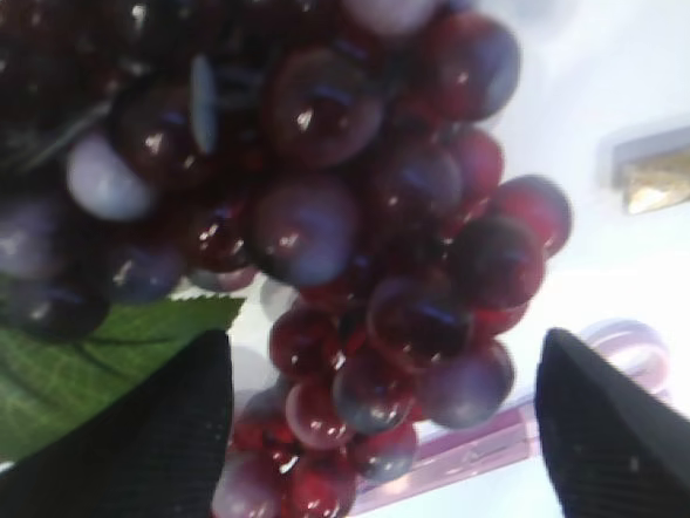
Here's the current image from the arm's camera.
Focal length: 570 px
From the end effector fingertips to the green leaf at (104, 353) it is 2.5 inches.
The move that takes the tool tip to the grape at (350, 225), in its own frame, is 0.2 inches left, 1.6 inches up and 0.8 inches back.
